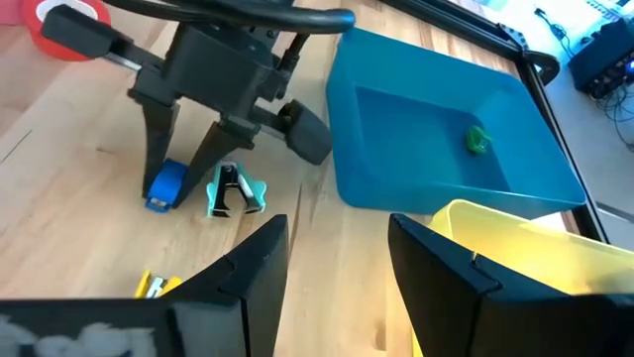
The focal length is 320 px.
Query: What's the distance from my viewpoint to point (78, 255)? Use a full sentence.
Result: Relative to the camera, point (78, 255) sits at a depth of 20.8 cm.
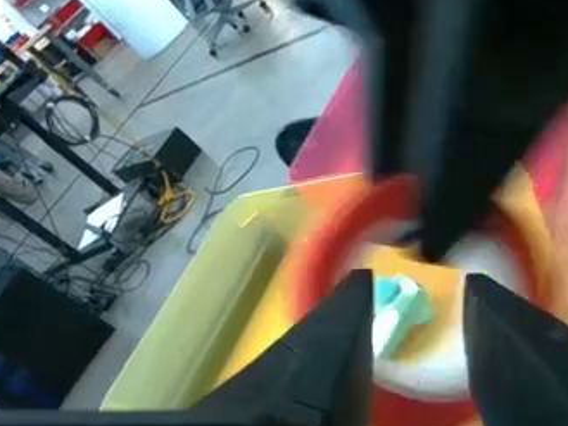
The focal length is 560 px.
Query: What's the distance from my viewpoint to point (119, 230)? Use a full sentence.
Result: Relative to the camera, point (119, 230) sits at a depth of 370.6 cm.
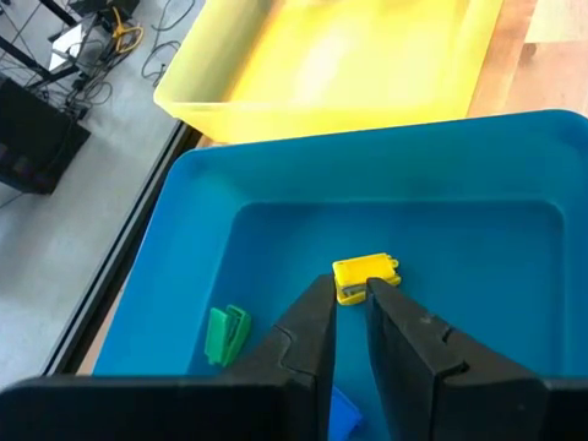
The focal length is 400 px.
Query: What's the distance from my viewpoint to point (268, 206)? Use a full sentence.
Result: Relative to the camera, point (268, 206) sits at a depth of 31.5 cm.
